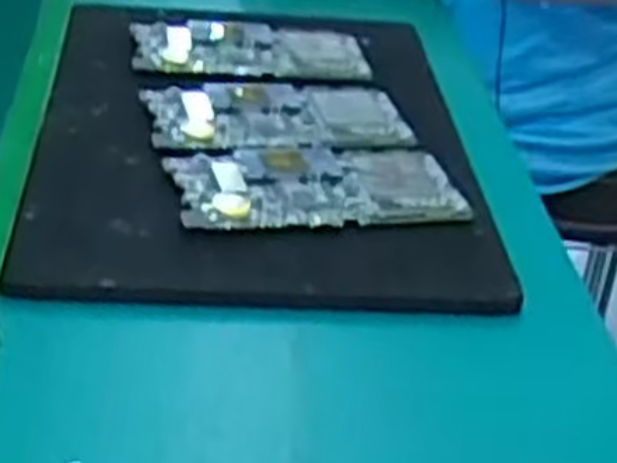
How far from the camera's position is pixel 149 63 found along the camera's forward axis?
0.71 m

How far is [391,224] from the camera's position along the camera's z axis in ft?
1.91

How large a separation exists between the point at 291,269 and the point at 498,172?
0.16 metres

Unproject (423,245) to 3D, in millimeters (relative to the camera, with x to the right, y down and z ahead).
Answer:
(59, 7, 573)

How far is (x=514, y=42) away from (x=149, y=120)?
1.463ft

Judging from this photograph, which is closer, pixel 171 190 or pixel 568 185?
pixel 171 190

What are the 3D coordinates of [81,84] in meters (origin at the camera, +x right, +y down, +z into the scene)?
(-0.140, -0.091, 0.678)

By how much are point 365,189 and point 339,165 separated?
0.03m

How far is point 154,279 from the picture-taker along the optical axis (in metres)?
0.52

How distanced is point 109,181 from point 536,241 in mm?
226

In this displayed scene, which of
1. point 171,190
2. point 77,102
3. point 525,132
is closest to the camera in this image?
point 171,190

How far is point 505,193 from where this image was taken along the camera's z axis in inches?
24.38

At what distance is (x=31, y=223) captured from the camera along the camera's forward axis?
54.3 centimetres

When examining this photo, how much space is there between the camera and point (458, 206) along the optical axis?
0.60 meters

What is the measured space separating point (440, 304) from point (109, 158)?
0.642 feet

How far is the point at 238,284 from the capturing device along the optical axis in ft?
1.74

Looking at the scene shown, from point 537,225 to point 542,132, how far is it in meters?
0.46

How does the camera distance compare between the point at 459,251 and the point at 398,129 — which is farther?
the point at 398,129

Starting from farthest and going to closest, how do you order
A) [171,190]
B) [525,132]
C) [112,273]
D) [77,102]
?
[525,132] > [77,102] > [171,190] > [112,273]

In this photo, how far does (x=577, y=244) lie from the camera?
117.7 cm

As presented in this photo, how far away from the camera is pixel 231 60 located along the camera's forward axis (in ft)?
2.37

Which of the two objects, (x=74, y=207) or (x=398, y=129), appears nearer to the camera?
(x=74, y=207)

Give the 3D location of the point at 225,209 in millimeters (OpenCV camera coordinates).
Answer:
(-42, -11, 562)
